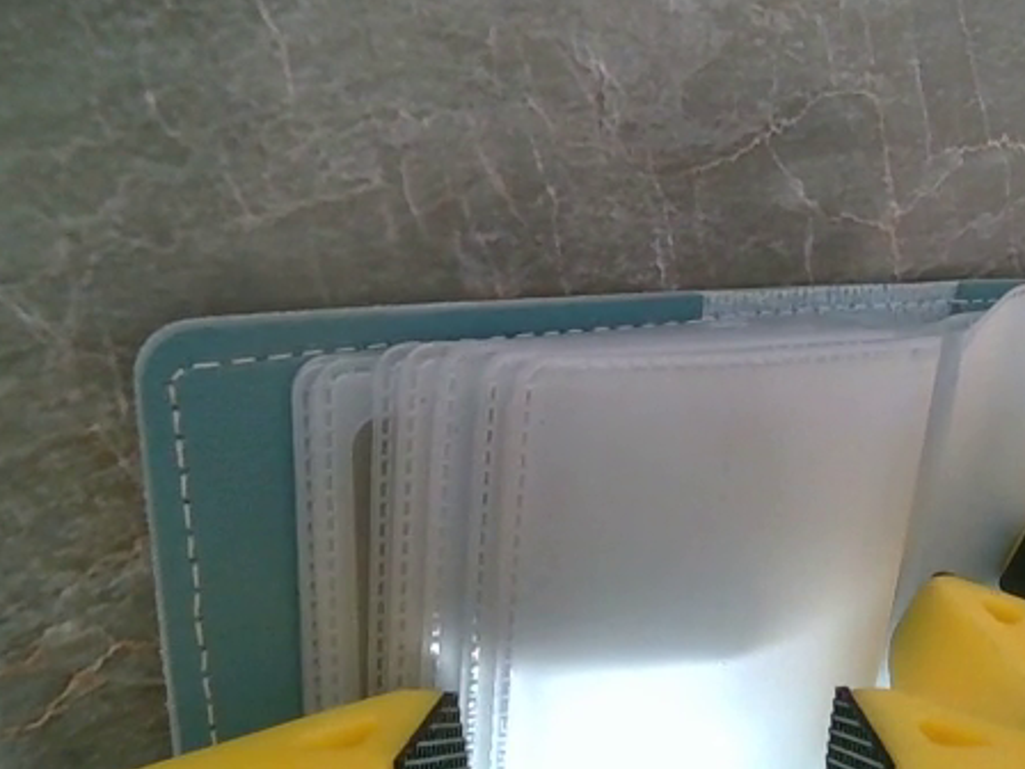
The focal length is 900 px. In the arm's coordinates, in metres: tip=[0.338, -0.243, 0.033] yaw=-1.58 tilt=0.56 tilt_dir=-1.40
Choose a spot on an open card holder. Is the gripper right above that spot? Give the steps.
Open card holder: pixel (220, 509)
Where the gripper would land: (590, 670)
Offset right in the image ≈ -0.034 m
Offset up in the image ≈ 0.026 m
Image right, in the arm's axes = (cos(yaw), sin(yaw)) = (cos(-1.58), sin(-1.58)) = (-0.009, -1.000)
Image up, in the arm's axes = (-sin(yaw), cos(yaw)) = (1.000, -0.009)
Move = offset right × image right + offset up × image up = -0.034 × (-0.009, -1.000) + 0.026 × (1.000, -0.009) = (0.026, 0.034) m
Target = tip + move = (0.338, -0.243) + (0.026, 0.034) = (0.364, -0.209) m
Distance to move = √(0.026² + 0.034²) = 0.043 m
Lined up (within 0.02 m)? 0.043 ≥ 0.02, so no
